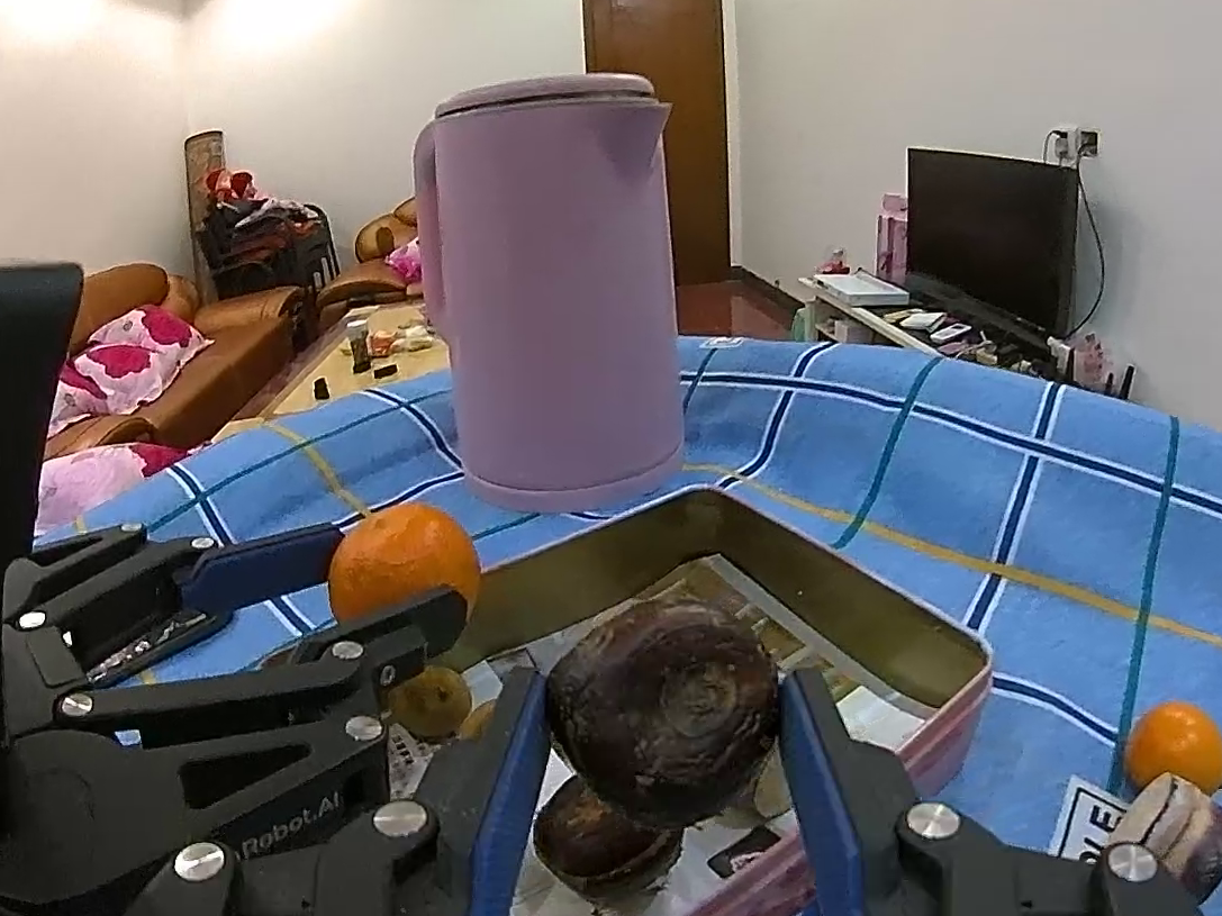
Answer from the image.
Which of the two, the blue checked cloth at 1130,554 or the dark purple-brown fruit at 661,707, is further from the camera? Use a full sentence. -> Measured from the camera, the farther of the blue checked cloth at 1130,554 and the dark purple-brown fruit at 661,707 is the blue checked cloth.
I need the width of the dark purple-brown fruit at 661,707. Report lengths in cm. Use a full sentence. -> The estimated width of the dark purple-brown fruit at 661,707 is 3.8 centimeters.
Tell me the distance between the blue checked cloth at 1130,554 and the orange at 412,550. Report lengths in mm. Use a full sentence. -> The blue checked cloth at 1130,554 and the orange at 412,550 are 315 millimeters apart.
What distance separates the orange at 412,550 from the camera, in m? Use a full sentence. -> Measured from the camera, the orange at 412,550 is 0.182 meters away.
